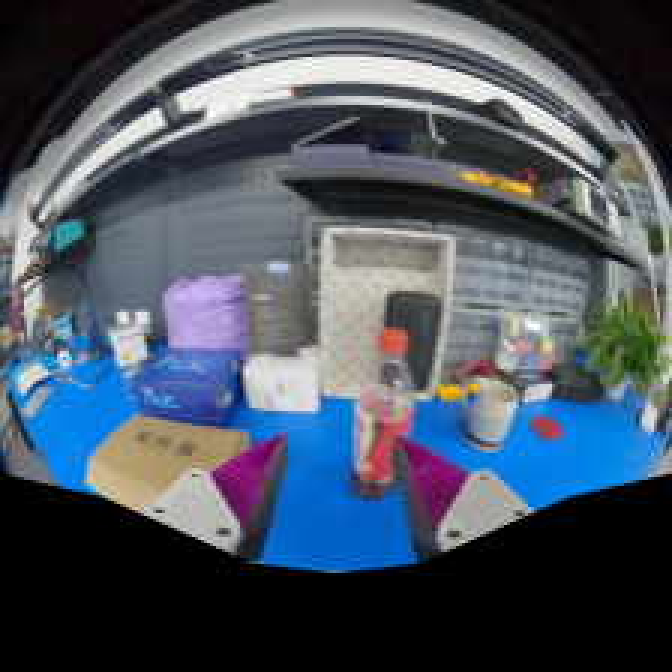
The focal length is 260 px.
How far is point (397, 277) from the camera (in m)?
0.543
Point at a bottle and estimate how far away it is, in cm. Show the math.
Pixel: (385, 409)
Endpoints: (355, 412), (412, 415)
Size in the image = √((412 − 355)² + (415 − 412)²) = 57 px
Physical size ≈ 6.0 cm
Depth = focal length × physical size / size in the image = 260 × 6.0 / 57 = 27.4 cm
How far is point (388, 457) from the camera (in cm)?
27.1
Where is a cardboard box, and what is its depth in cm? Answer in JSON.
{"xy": [136, 463], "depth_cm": 23.3}
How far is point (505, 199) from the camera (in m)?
0.359
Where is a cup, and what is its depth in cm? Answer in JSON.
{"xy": [493, 412], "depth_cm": 35.5}
